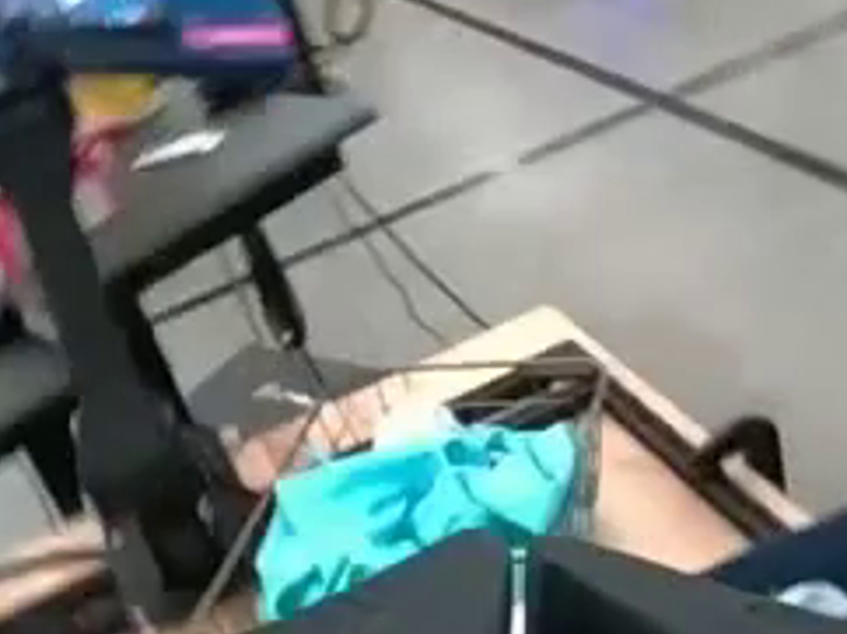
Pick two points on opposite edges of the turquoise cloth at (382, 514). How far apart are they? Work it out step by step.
Real size ≈ 21.6 cm
Edges: (259, 555), (576, 452)
Size in the image = √((576 - 259)² + (555 - 452)²) = 333 px
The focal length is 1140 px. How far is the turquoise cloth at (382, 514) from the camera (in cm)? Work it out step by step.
Depth = focal length × real size / size in the image = 1140 × 21.6 / 333 = 73.9 cm
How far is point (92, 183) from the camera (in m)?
1.365
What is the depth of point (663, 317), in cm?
268.2
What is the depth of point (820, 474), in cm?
210.0
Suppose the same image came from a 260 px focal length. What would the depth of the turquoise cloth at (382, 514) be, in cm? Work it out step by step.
Depth = focal length × real size / size in the image = 260 × 21.6 / 333 = 16.9 cm
